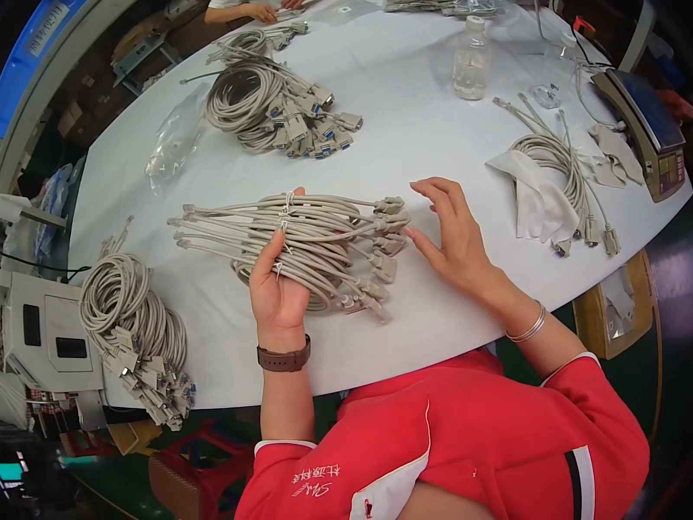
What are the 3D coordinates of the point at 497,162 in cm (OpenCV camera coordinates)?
(24.1, -15.2, 35.4)

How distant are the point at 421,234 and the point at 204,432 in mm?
1208

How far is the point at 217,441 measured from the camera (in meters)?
0.83

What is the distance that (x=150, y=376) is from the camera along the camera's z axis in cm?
31.4

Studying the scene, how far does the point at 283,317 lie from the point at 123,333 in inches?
10.74

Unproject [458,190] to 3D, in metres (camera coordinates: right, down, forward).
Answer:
(0.133, -0.081, 0.289)

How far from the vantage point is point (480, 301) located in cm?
29.7

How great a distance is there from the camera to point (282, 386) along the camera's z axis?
0.30 metres

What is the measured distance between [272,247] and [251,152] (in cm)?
30.6

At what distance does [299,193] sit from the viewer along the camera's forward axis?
29.6 cm

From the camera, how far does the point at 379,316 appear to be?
34.1 centimetres

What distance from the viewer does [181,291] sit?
454 millimetres

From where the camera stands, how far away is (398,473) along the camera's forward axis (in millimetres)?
148

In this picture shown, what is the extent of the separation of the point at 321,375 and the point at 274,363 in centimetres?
10.7

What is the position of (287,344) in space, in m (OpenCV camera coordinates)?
(-0.069, 0.099, 0.297)

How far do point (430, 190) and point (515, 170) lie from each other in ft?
0.59

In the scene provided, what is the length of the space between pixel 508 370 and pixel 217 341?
572 millimetres

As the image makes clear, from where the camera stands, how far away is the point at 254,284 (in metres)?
0.27
